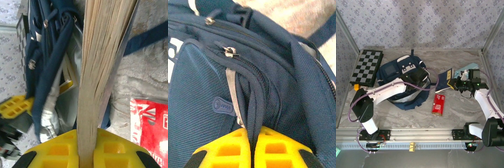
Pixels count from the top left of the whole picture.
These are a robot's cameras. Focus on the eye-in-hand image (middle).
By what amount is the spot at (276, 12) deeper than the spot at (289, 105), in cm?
14.4
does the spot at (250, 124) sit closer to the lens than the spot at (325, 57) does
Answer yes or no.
Yes
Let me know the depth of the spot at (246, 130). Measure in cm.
8.4
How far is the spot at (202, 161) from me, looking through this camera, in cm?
5.5
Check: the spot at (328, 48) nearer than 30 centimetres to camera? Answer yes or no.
Yes
